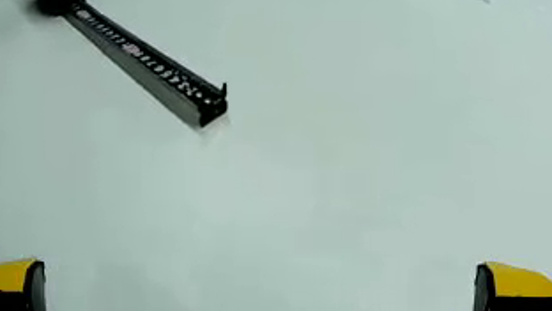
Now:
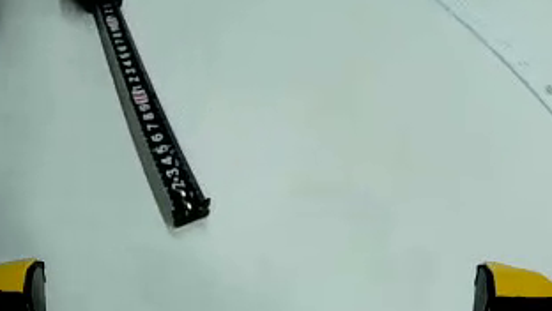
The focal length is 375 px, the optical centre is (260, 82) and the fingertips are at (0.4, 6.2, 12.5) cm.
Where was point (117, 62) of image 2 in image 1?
[99, 36]
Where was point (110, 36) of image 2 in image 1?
[84, 22]
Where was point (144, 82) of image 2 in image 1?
[130, 39]
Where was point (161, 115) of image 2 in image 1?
[158, 54]
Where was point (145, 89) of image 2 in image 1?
[134, 43]
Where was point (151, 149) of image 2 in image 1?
[159, 78]
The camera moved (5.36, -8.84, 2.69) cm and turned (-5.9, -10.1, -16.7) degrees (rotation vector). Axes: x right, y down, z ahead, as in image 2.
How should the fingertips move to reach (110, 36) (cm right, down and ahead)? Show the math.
Match in image 1: (84, 22)
Lens distortion: too large to triangulate
Depth by eye: about 31.0 cm
Right of the camera: about -13.2 cm
Down from the camera: about -4.1 cm
Offset = (right, down, depth) - fingertips = (-13.2, -4.1, 31.0) - (0.4, 6.2, 12.5) = (-13.6, -10.3, 18.5) cm
Between the fingers? no
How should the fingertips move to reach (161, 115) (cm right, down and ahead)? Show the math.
Match in image 1: (158, 54)
Lens distortion: small
With the camera's turn undone = (158, 54) rotated by (5.9, 10.1, 16.7) degrees = (242, -2)
Parallax in y = -2 - 115 = -117 px
Pixels from centre = -2 - 82 = -84 px
Depth = (focal length * move down - pixels from centre * move ahead) / parallax = (375 * (-8.84) - (-84) * 2.69) / (-117) = (-3315 - (-225.96)) / (-117) = -3089.04 / (-117) = 26.4 cm
Right of the camera: about -7.2 cm
Down from the camera: about 2.4 cm
Offset = (right, down, depth) - fingertips = (-7.2, 2.4, 26.4) - (0.4, 6.2, 12.5) = (-7.6, -3.8, 13.9) cm
Between the fingers? no
